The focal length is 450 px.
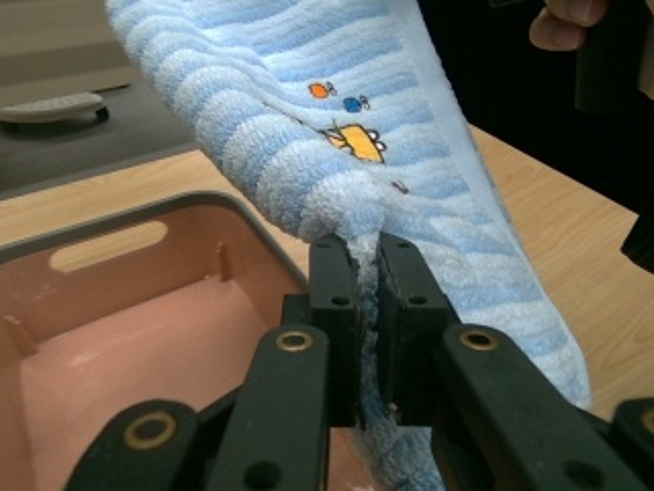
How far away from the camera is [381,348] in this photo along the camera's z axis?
91mm

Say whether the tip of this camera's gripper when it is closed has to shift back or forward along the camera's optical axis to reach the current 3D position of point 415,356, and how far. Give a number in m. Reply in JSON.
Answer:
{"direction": "back", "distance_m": 0.034}

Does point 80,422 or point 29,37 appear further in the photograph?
point 29,37

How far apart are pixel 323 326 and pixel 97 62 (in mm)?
1465

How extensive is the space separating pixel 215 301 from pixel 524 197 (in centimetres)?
37.1

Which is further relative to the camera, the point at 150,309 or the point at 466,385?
the point at 150,309

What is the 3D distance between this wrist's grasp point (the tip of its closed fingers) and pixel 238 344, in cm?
24.9

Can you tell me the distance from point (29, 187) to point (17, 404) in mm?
1401

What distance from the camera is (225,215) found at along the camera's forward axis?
0.347m

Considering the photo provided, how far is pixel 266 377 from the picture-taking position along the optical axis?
0.062m

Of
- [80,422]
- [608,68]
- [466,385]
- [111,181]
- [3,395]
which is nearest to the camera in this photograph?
[466,385]

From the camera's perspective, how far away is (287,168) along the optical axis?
11.7cm

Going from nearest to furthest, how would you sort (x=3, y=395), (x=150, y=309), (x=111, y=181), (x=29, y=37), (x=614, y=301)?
(x=3, y=395), (x=150, y=309), (x=614, y=301), (x=111, y=181), (x=29, y=37)

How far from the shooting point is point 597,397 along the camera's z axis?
1.082 feet

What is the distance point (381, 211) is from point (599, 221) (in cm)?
47.2

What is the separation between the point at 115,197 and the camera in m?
0.477

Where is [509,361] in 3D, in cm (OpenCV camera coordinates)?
(2.7, 1.7, 6.7)

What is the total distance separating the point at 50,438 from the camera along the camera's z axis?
0.910 ft

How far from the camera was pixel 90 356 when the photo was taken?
32.4 cm

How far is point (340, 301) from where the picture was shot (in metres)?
0.082

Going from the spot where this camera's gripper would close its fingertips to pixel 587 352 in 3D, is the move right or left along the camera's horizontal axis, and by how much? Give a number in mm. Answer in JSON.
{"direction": "right", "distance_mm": 203}

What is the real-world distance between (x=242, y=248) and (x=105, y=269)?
10.4cm

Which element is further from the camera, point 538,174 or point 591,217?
point 538,174

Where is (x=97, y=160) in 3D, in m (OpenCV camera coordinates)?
(-0.825, -0.304, 1.559)

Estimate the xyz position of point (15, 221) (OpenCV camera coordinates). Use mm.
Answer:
(-316, -24, 436)

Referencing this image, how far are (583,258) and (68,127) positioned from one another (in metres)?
1.866

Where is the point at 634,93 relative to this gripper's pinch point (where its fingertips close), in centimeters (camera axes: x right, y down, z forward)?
(13.3, -7.6, 8.9)
